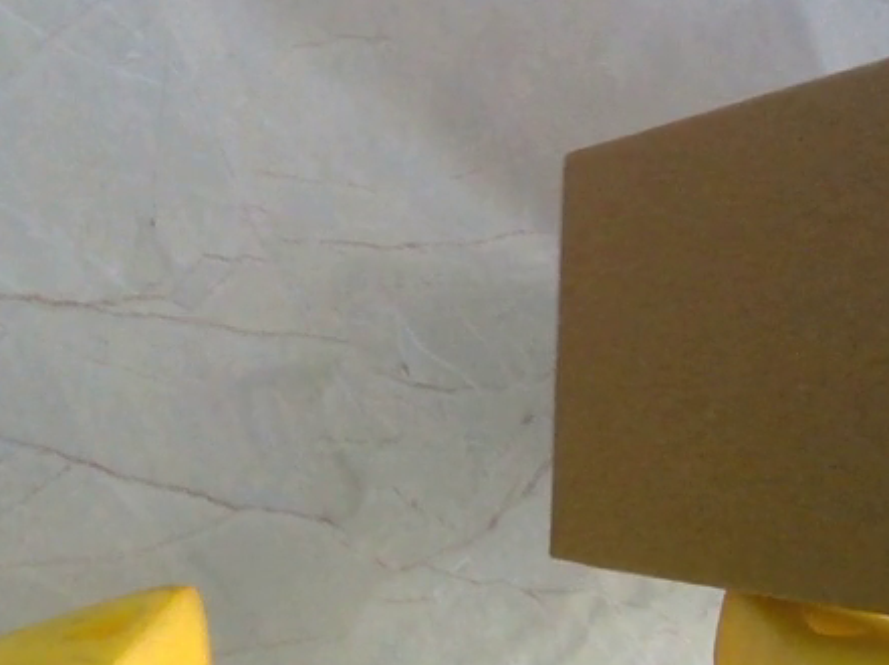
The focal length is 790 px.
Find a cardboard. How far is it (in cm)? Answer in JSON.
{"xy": [835, 377], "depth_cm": 6.9}
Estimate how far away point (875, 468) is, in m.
0.07
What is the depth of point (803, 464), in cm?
7.1
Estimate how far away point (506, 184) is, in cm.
14.0
